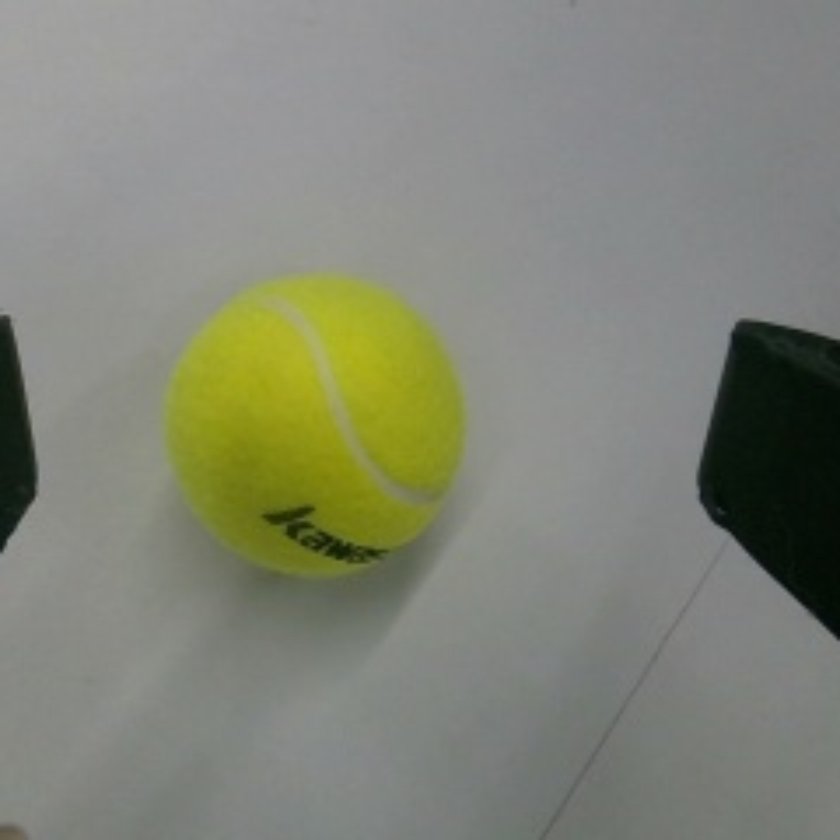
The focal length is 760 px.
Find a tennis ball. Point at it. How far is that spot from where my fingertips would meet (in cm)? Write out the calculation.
Where the fingertips would meet: pixel (352, 387), depth ≈ 10.8 cm
Tennis ball: pixel (316, 425), depth ≈ 14.1 cm
Forward = object depth − fingertip depth = 14.1 − 10.8 = 3.3 cm
Right of the fingertips ≈ -0.5 cm
Down from the fingertips ≈ 0.5 cm
Total distance = √(forward² + right² + down²) = √(3.3² + (-0.5)² + 0.5²) = 3.4 cm
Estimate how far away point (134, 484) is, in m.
0.196
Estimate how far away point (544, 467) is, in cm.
20.9
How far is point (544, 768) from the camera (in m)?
0.175
